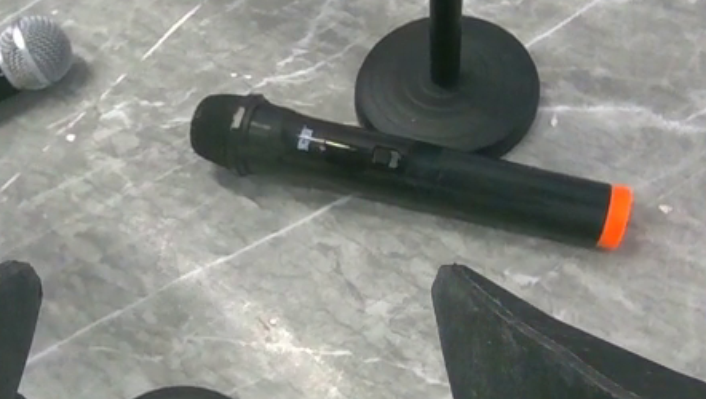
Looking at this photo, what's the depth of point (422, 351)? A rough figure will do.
Close to 0.37 meters.
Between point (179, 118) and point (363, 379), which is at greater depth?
Point (179, 118) lies farther out.
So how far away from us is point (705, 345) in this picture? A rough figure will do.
0.36 meters, roughly.
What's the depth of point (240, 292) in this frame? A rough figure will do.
Looks like 0.40 meters.
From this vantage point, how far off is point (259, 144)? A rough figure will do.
I'd say 0.39 meters.
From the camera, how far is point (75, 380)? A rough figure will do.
0.38 meters or so.
